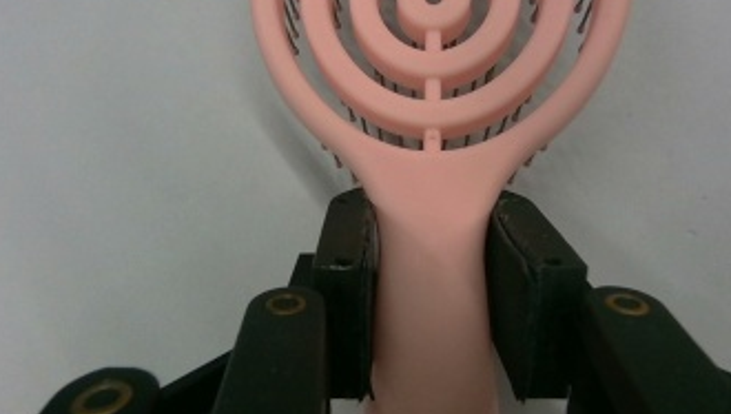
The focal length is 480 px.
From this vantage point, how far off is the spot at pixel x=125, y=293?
Close to 114 millimeters.
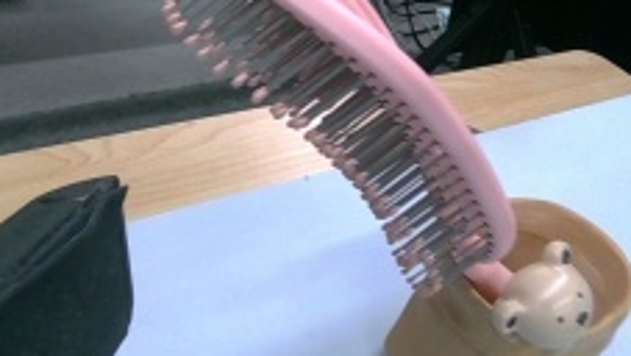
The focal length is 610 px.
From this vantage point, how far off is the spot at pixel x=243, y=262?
Close to 304 millimeters.
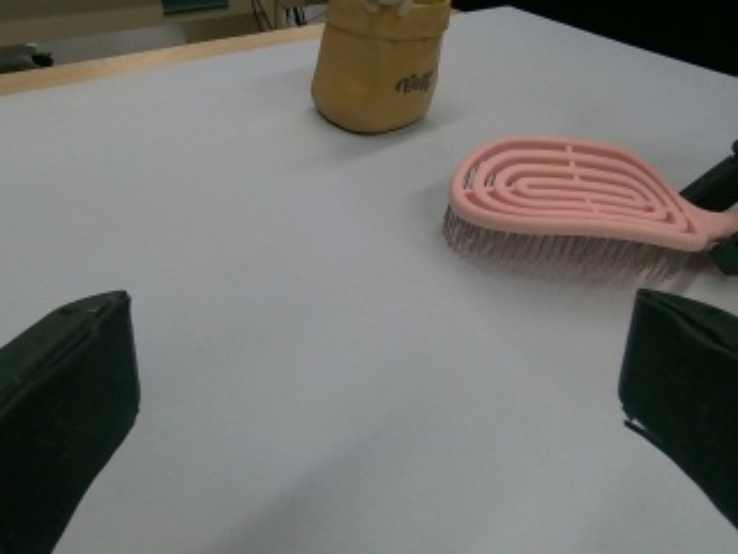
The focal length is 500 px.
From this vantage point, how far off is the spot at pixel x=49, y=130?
Close to 284 millimeters.
